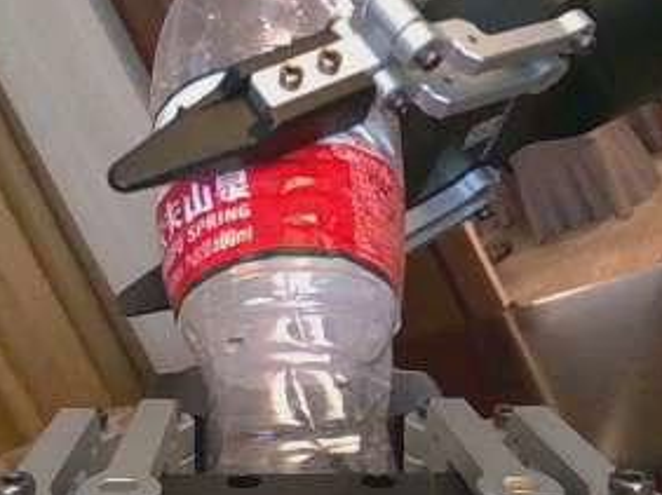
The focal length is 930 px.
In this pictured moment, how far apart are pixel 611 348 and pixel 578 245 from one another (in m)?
2.14

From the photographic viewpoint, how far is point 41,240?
2.94 meters

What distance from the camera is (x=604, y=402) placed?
69.1 centimetres

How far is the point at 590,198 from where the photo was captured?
9.075ft

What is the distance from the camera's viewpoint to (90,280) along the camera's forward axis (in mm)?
3019

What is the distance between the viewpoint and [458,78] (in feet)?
0.72

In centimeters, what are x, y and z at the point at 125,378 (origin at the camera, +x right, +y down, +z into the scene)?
(-68.0, 43.1, 303.6)

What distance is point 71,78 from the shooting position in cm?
237.5

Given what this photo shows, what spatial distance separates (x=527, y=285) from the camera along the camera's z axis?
2969mm

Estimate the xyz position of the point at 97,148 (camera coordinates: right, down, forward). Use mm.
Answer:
(-624, -263, 2412)

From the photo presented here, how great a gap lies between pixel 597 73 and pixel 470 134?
0.124ft

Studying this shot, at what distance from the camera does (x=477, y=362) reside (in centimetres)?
87.4

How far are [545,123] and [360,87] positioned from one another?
0.265 feet

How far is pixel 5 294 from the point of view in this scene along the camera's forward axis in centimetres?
278.9

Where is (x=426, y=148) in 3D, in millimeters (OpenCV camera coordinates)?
(26, -28, 259)
